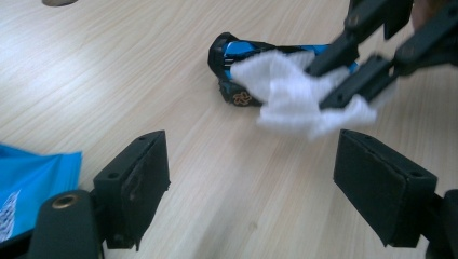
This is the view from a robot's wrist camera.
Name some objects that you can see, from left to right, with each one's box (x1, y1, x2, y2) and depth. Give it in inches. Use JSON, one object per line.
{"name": "blue plastic packet", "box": [0, 145, 82, 243], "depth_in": 5.2}
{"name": "blue plastic packet", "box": [207, 32, 358, 107], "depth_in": 8.6}

